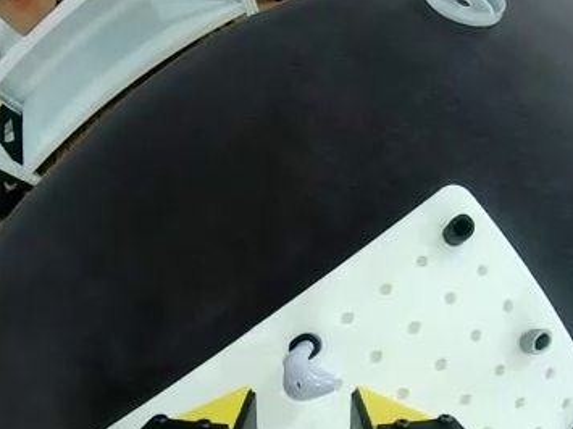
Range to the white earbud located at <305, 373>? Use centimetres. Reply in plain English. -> From the lens, the white earbud located at <305, 373> is about 10.1 cm away.
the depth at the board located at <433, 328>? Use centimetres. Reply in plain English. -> The estimated depth of the board located at <433, 328> from the camera is 12.5 cm.
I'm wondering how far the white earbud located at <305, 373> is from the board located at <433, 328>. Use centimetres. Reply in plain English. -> The board located at <433, 328> and the white earbud located at <305, 373> are 6.0 cm apart.
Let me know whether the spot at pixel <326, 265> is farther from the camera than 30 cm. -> nope
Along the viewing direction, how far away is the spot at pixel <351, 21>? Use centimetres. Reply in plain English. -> Relative to the camera, the spot at pixel <351, 21> sits at a depth of 20.0 cm.
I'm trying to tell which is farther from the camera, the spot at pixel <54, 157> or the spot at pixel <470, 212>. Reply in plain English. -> Between the spot at pixel <54, 157> and the spot at pixel <470, 212>, the one lying at greater depth is the spot at pixel <54, 157>.
